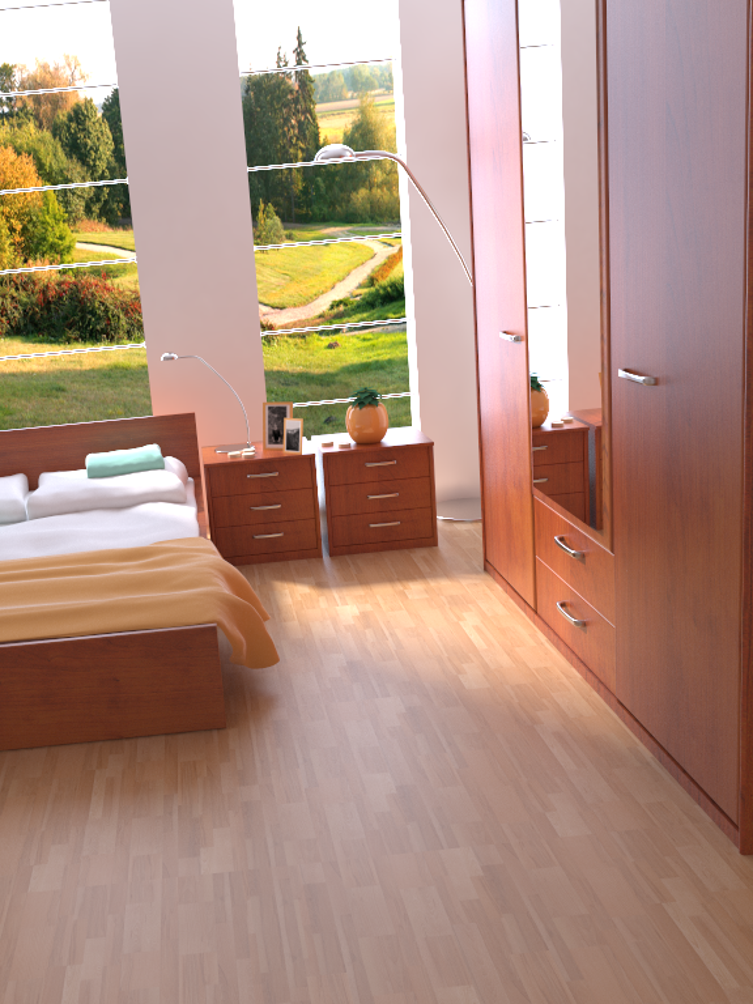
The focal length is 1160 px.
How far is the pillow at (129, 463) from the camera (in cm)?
472.8
